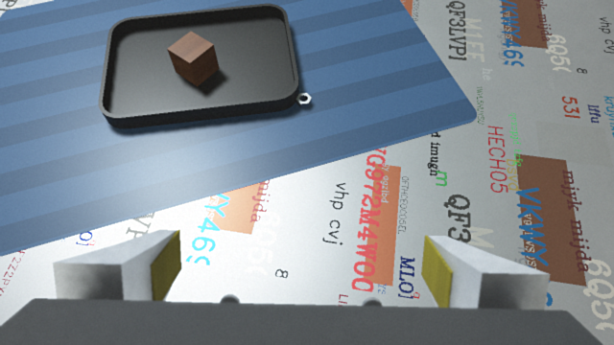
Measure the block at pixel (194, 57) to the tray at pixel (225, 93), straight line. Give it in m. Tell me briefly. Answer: Close to 0.044 meters.
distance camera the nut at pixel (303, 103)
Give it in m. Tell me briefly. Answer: About 0.423 meters from the camera.
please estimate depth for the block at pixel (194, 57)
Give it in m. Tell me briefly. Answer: Roughly 0.418 meters from the viewpoint.
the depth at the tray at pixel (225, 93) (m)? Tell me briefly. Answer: Its depth is about 0.435 meters.
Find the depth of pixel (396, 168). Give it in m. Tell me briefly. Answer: I'd say 0.391 meters.
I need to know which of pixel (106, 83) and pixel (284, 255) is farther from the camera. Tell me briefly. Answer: The farther one is pixel (106, 83).
